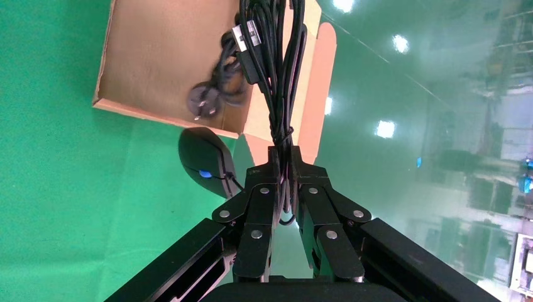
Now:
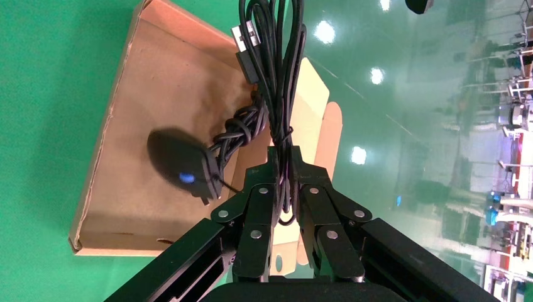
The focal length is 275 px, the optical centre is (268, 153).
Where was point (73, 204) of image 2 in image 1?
[95, 80]
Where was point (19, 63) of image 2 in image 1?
out of view
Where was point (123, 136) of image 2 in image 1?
[131, 29]
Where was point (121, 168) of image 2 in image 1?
[132, 56]
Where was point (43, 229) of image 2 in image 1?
[73, 96]
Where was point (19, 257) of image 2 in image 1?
[58, 115]
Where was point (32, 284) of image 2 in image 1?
[69, 138]
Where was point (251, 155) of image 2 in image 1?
hidden
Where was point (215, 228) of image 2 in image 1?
on the gripper
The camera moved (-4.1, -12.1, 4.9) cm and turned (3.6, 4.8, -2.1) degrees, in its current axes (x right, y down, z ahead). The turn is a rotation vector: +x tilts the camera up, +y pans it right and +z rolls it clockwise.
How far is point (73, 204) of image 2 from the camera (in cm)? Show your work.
In image 1: (95, 80)
Lens distortion: small
Without the rotation = (95, 80) rotated by (-3.6, -4.8, 2.1) degrees = (67, 88)
Shift in y = 88 − 204 = -116 px
Pixels from centre = 88 − 153 = -65 px
Depth = (focal length × move down − pixels from centre × move ahead) / shift = (275 × (-12.1) − (-65) × 4.9) / (-116) = (-3327.5 − (-318.5)) / (-116) = -3009 / (-116) = 25.9 cm
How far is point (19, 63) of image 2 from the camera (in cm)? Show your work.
In image 1: out of view, so can't triangulate
Depth by eye ≈ 22.3 cm
